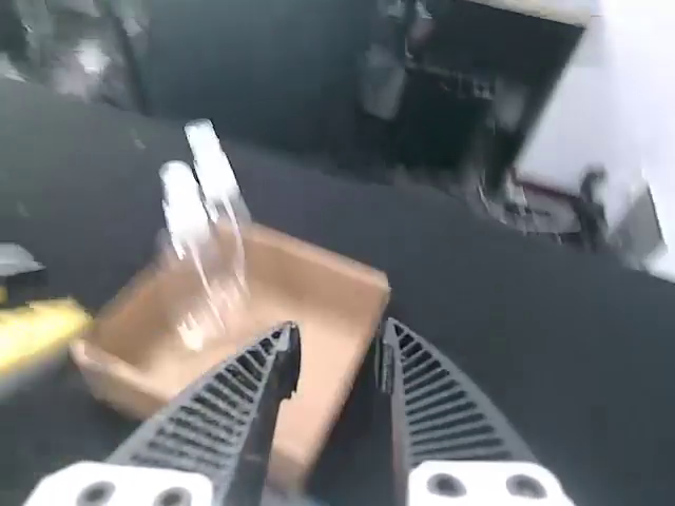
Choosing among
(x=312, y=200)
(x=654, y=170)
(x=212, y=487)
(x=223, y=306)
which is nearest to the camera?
(x=212, y=487)

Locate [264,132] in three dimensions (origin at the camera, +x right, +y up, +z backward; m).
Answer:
(-0.115, 0.199, -0.819)

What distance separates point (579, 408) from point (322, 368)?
18.7cm

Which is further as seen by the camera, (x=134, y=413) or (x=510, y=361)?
(x=510, y=361)

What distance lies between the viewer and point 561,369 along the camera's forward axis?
14.29 inches

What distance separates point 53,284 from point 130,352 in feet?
0.30

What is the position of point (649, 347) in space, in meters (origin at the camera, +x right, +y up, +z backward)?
(0.257, -0.080, -0.386)

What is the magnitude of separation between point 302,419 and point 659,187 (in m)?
1.22

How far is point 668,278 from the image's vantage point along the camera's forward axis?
44.0cm

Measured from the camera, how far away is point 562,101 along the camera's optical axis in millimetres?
1642

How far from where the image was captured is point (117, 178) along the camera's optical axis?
17.24 inches

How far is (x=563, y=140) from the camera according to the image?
5.478ft

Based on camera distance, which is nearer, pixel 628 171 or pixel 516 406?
pixel 516 406

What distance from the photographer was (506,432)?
0.280 feet

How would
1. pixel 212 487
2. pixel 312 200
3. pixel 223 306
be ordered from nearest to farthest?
1. pixel 212 487
2. pixel 223 306
3. pixel 312 200

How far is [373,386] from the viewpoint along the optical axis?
0.34m

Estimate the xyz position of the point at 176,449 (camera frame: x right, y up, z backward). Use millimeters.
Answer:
(-27, -35, -83)

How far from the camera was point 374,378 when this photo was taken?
0.34 m

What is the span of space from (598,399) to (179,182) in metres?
0.33

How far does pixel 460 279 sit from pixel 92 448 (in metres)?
0.30

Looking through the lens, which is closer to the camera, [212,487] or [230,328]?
[212,487]

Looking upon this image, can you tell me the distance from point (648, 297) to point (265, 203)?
351mm

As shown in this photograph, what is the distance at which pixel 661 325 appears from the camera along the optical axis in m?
0.40
